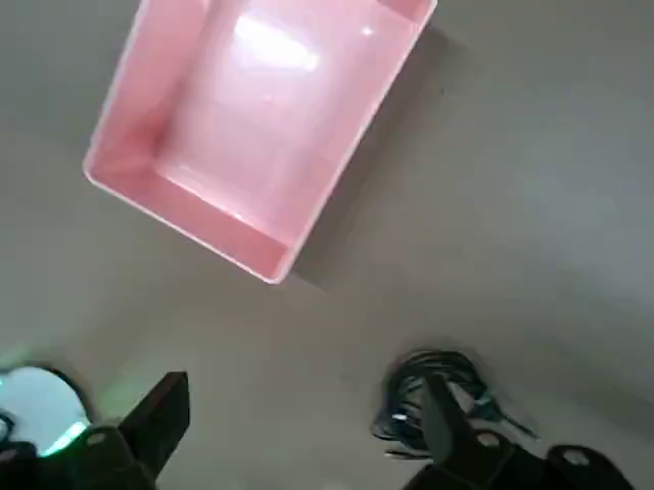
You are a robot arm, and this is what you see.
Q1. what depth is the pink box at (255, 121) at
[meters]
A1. 0.472 meters

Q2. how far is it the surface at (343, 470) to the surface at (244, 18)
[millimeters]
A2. 621 millimeters

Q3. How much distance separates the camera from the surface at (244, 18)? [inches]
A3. 17.4 inches

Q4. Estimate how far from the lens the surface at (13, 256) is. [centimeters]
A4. 56.2 centimeters

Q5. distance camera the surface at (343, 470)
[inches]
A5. 23.3 inches

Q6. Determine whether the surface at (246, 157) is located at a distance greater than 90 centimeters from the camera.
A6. no

